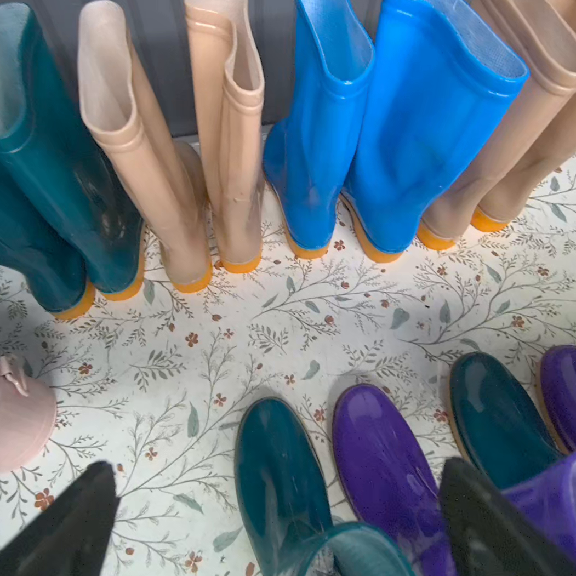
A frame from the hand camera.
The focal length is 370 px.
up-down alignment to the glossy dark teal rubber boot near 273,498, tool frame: 23cm down
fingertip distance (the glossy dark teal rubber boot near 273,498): 27cm
